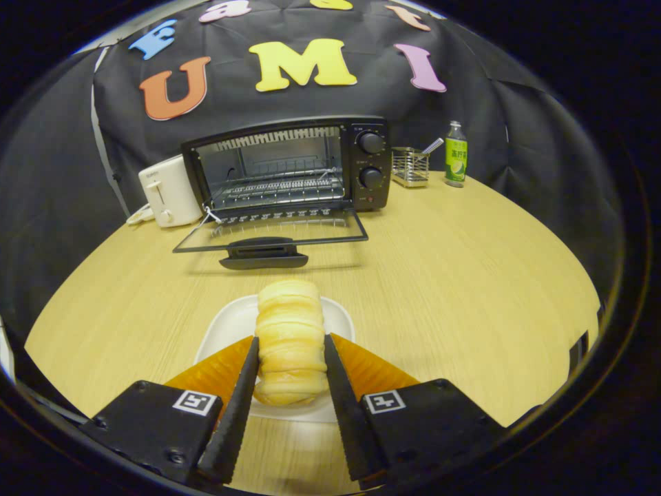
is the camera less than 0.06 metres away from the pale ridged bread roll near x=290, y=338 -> no
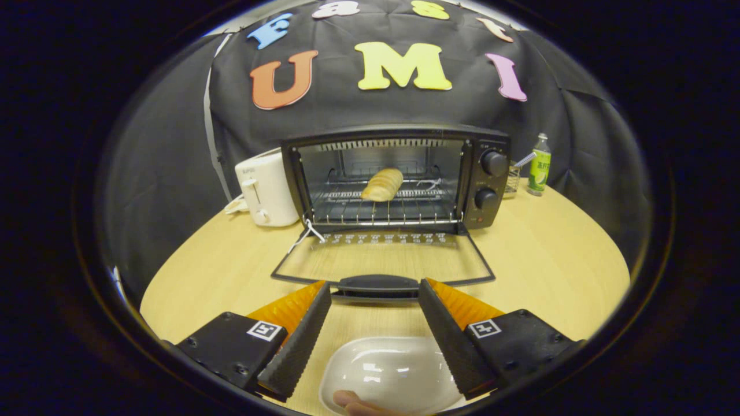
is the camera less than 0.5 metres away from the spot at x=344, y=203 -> yes
